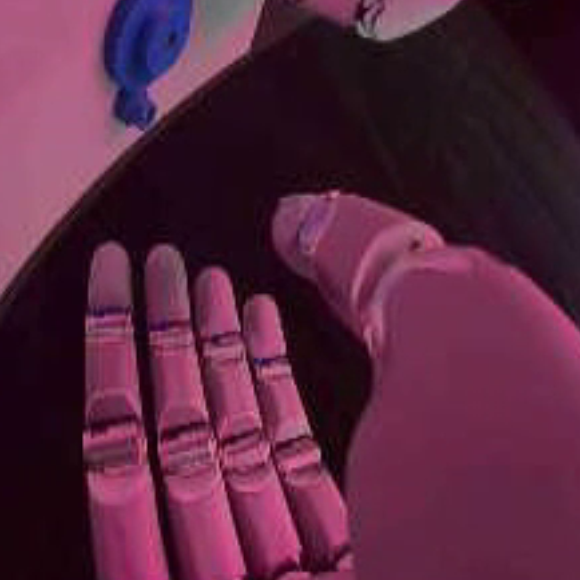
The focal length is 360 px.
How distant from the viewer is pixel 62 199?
0.20 metres

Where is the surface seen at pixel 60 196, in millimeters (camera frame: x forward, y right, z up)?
(197, -138, 47)

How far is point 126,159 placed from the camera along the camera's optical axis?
24.5 cm

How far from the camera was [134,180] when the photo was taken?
0.25 meters

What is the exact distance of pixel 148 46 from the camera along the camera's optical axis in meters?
0.17

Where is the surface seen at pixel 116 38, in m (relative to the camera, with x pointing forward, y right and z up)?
(0.161, -0.090, 0.101)

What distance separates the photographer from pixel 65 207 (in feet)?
0.68

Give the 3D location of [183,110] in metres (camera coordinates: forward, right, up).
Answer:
(0.285, -0.090, 0.117)

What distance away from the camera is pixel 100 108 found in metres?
0.19

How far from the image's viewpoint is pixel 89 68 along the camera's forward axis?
164 millimetres

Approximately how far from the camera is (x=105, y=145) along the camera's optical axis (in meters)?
0.22

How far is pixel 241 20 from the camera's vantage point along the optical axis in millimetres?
282
